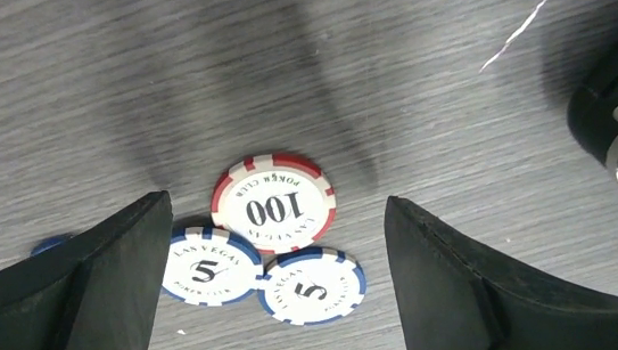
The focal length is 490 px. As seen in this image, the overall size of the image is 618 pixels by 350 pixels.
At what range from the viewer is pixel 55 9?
0.115 metres

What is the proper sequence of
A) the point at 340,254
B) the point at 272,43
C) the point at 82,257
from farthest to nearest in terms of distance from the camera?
the point at 340,254
the point at 272,43
the point at 82,257

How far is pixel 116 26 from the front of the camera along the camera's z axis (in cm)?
12.0

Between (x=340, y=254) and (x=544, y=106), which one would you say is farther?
(x=340, y=254)

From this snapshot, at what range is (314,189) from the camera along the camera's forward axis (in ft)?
0.509

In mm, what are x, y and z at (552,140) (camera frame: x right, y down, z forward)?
(76, -11, 156)

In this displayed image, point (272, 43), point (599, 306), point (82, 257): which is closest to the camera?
point (599, 306)

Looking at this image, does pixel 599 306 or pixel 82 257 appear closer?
pixel 599 306

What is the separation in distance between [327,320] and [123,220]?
4.25 inches

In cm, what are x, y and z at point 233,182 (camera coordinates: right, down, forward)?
(-2.3, 0.2, 15.1)

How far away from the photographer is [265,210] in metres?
0.159

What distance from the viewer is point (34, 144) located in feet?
0.454

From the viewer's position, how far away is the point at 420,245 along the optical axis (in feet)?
0.363

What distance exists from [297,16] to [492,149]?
76mm

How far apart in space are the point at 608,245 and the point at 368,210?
3.75 inches

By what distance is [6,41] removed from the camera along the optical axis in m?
0.119

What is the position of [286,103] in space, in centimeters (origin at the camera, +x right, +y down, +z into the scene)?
(-0.7, -2.0, 13.8)

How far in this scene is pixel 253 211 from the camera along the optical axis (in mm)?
159

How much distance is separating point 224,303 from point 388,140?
88mm

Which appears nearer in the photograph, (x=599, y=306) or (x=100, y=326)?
(x=599, y=306)

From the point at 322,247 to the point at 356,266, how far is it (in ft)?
0.049

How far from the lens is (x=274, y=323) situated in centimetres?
20.0

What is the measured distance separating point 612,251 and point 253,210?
13.7cm
